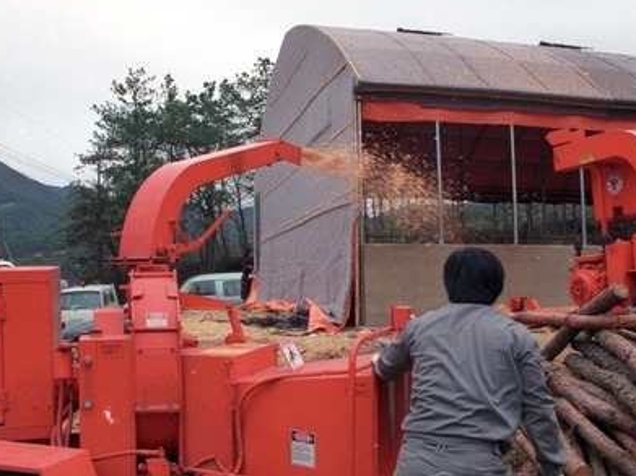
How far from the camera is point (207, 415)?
13.8 ft

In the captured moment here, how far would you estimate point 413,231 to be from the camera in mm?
14576

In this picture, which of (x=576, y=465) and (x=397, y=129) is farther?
(x=397, y=129)

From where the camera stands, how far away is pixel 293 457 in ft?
12.8

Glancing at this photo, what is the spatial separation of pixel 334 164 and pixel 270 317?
3113 millimetres

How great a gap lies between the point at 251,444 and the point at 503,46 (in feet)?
44.6

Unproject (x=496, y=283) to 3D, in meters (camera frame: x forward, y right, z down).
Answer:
(3.17, 0.77, 0.20)

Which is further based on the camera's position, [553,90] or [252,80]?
[252,80]

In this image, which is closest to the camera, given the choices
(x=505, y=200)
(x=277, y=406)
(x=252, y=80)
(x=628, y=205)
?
(x=277, y=406)

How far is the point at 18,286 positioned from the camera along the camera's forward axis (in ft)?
14.8

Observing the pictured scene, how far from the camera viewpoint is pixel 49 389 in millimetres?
4516

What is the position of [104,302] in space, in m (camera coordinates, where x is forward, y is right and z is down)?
(16.37, -4.58, 1.40)

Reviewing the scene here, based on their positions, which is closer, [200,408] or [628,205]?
[200,408]

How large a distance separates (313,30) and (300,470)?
40.0 ft

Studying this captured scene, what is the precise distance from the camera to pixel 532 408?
3.00 metres

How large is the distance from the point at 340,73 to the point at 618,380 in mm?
9211

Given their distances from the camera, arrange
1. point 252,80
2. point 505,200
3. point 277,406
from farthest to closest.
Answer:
1. point 252,80
2. point 505,200
3. point 277,406

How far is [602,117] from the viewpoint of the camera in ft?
44.8

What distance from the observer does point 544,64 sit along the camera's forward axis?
14.5 metres

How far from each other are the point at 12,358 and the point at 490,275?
2.91 metres

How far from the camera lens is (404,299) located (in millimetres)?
11985

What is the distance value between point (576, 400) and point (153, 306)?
112 inches

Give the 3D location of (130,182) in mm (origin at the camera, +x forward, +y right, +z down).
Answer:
(33439, -8221, -2437)
